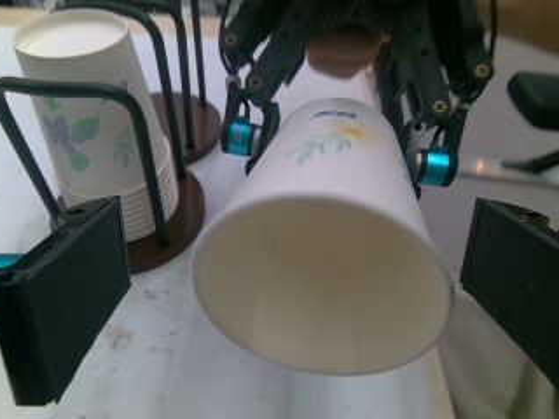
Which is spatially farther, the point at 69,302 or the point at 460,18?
the point at 460,18

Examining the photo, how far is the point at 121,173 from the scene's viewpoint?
0.20m

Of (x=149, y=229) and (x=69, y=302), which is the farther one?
(x=149, y=229)

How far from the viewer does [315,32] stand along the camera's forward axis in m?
0.17

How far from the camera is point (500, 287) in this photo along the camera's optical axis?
89mm

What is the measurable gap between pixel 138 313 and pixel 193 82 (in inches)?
10.74

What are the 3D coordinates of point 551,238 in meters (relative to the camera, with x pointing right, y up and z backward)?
(0.054, -0.006, -0.077)

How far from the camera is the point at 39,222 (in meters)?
0.26

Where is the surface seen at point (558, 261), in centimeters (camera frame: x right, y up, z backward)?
(5.3, -1.0, -7.5)

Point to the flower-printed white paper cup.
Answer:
(325, 254)

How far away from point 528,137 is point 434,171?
152.8 cm

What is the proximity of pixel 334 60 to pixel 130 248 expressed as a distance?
16.6 cm

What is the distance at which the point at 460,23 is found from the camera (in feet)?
0.52

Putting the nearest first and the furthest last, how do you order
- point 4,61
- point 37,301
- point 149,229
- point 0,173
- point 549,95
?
point 37,301, point 149,229, point 0,173, point 549,95, point 4,61

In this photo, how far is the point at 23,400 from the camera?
0.207 feet

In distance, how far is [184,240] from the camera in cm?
25.3

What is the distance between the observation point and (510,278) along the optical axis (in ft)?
0.28

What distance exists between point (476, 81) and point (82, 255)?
0.519 ft
